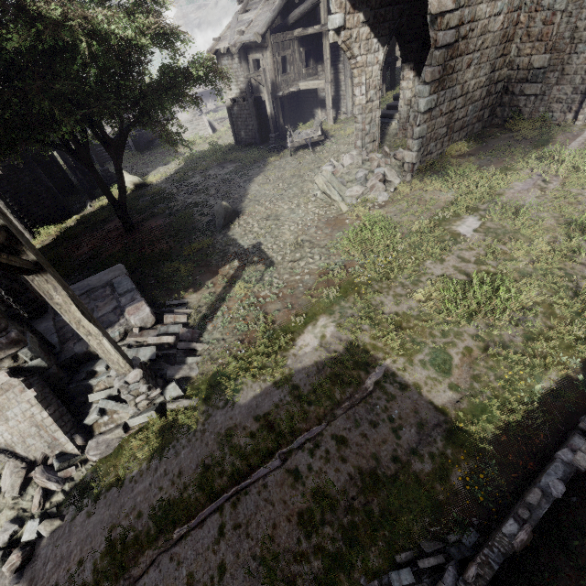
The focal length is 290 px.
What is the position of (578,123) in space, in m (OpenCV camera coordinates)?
(10.69, -6.37, 10.98)

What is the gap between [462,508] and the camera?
4352 millimetres

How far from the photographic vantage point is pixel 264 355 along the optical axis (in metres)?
6.98

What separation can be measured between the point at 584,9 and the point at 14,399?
19.6 meters

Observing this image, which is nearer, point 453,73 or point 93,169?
point 453,73

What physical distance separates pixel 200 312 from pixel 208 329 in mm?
836

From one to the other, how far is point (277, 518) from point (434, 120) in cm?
1290

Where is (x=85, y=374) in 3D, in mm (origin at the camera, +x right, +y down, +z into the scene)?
(-4971, 1942, 7023)

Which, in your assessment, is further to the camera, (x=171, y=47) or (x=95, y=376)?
(x=171, y=47)

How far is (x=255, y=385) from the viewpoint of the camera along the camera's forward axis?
6.48 metres

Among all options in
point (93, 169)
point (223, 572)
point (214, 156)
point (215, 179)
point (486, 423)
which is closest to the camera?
point (223, 572)

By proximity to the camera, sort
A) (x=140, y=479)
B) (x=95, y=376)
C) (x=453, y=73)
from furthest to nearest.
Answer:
(x=453, y=73) → (x=95, y=376) → (x=140, y=479)

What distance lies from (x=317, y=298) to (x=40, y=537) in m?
7.27

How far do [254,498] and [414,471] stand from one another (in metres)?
2.70

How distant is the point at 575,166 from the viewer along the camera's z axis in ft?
30.1

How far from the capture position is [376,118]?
1325 centimetres

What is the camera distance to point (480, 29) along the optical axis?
9938mm

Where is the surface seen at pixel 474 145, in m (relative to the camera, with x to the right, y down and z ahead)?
(7.38, -6.00, 11.89)

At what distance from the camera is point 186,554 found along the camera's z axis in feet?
15.2

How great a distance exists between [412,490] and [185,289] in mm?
8251

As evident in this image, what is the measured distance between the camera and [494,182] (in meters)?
9.60

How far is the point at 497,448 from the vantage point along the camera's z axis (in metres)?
4.77
